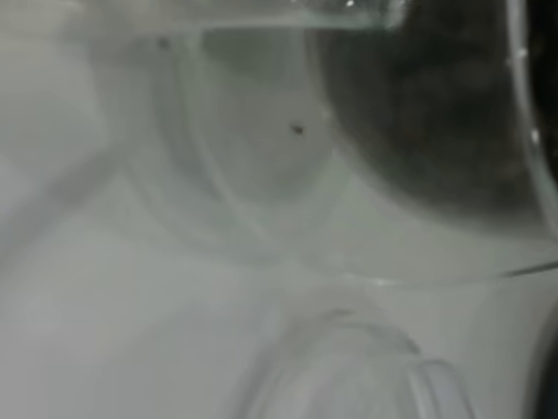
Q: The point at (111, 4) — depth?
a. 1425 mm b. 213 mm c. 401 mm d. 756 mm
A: b
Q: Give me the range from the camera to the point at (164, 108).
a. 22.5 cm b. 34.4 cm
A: a
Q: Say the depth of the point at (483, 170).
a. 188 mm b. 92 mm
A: a
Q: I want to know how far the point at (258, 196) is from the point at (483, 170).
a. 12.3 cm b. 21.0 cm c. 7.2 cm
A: c
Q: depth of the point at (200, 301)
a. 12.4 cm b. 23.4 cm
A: b
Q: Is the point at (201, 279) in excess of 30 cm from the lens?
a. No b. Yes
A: a
